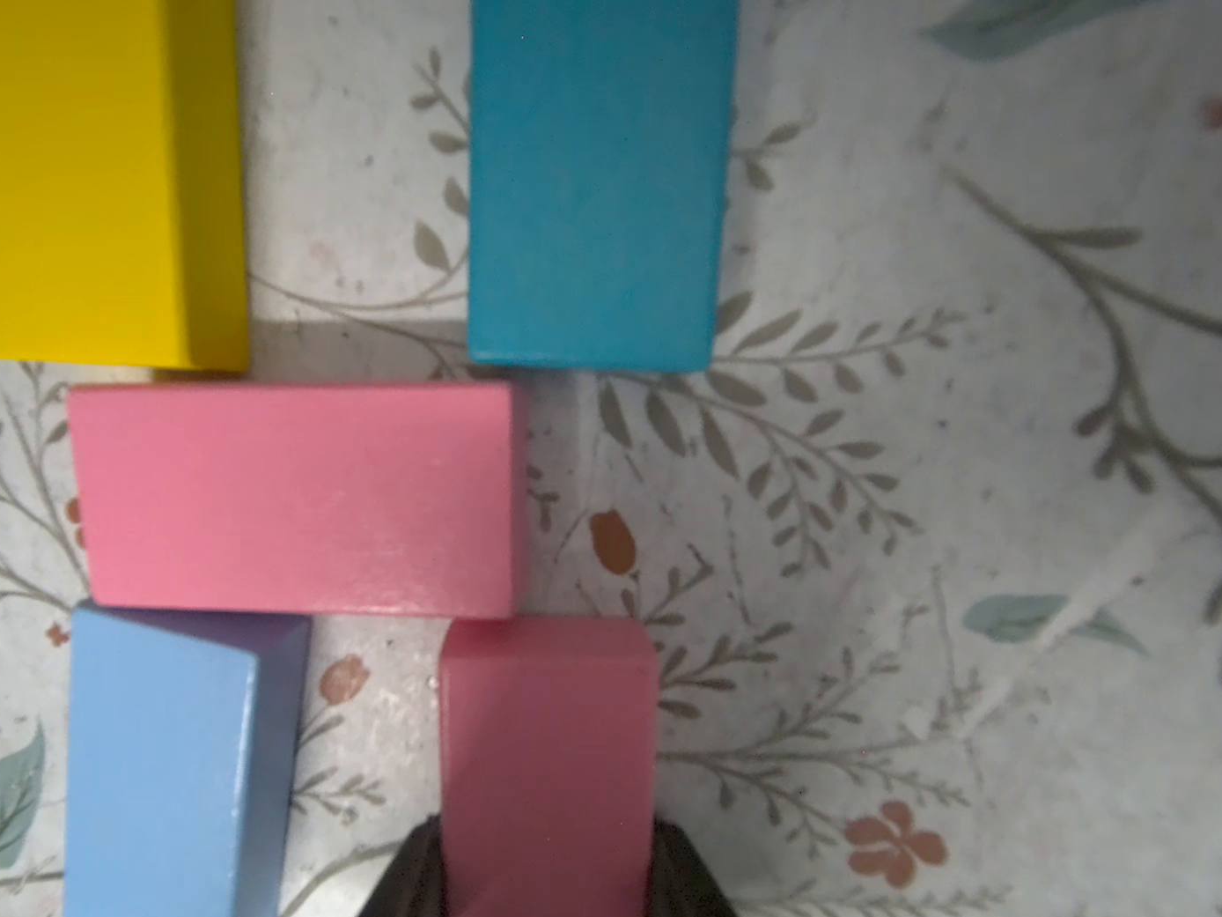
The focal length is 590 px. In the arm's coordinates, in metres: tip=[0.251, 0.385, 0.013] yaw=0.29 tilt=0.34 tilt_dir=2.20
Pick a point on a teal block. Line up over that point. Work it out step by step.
Teal block: at (597, 183)
Going straight down, the gripper lands at: (557, 855)
Offset right in the image ≈ 0.006 m
Offset up in the image ≈ 0.089 m
Image right, in the arm's axes = (cos(yaw), sin(yaw)) = (cos(0.29), sin(0.29)) = (0.958, 0.286)
Image up, in the arm's axes = (-sin(yaw), cos(yaw)) = (-0.286, 0.958)
Move = offset right × image right + offset up × image up = 0.006 × (0.958, 0.286) + 0.089 × (-0.286, 0.958) = (-0.020, 0.087) m
New position = tip + move = (0.251, 0.385) + (-0.020, 0.087) = (0.231, 0.472) m
Length of the move = √((-0.020)² + 0.087²) = 0.089 m
Lined up already (within 0.02 m)? 0.089 ≥ 0.02, so no
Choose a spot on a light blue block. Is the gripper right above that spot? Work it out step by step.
Light blue block: at (172, 816)
Going straight down, the gripper lands at: (557, 855)
Offset right in the image ≈ -0.057 m
Offset up in the image ≈ 0.010 m
Image right, in the arm's axes = (cos(yaw), sin(yaw)) = (cos(0.29), sin(0.29)) = (0.958, 0.286)
Image up, in the arm's axes = (-sin(yaw), cos(yaw)) = (-0.286, 0.958)
Move = offset right × image right + offset up × image up = -0.057 × (0.958, 0.286) + 0.010 × (-0.286, 0.958) = (-0.057, -0.007) m
New position = tip + move = (0.251, 0.385) + (-0.057, -0.007) = (0.194, 0.378) m
Length of the move = √((-0.057)² + (-0.007)²) = 0.057 m
Lined up (within 0.02 m)? 0.057 ≥ 0.02, so no
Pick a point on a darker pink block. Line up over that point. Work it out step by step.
Darker pink block: at (548, 732)
Going straight down, the gripper lands at: (557, 855)
Offset right in the image ≈ 0.000 m
Offset up in the image ≈ 0.025 m
Image right, in the arm's axes = (cos(yaw), sin(yaw)) = (cos(0.29), sin(0.29)) = (0.958, 0.286)
Image up, in the arm's axes = (-sin(yaw), cos(yaw)) = (-0.286, 0.958)
Move = offset right × image right + offset up × image up = 0.000 × (0.958, 0.286) + 0.025 × (-0.286, 0.958) = (-0.007, 0.024) m
New position = tip + move = (0.251, 0.385) + (-0.007, 0.024) = (0.244, 0.409) m
Length of the move = √((-0.007)² + 0.024²) = 0.025 m
Lined up already (within 0.02 m)? 0.025 ≥ 0.02, so no
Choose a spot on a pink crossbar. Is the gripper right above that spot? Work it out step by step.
Pink crossbar: at (290, 499)
Going straight down, the gripper lands at: (557, 855)
Offset right in the image ≈ -0.034 m
Offset up in the image ≈ 0.055 m
Image right, in the arm's axes = (cos(yaw), sin(yaw)) = (cos(0.29), sin(0.29)) = (0.958, 0.286)
Image up, in the arm's axes = (-sin(yaw), cos(yaw)) = (-0.286, 0.958)
Move = offset right × image right + offset up × image up = -0.034 × (0.958, 0.286) + 0.055 × (-0.286, 0.958) = (-0.048, 0.043) m
New position = tip + move = (0.251, 0.385) + (-0.048, 0.043) = (0.203, 0.428) m
Length of the move = √((-0.048)² + 0.043²) = 0.064 m
Lined up (within 0.02 m)? 0.064 ≥ 0.02, so no
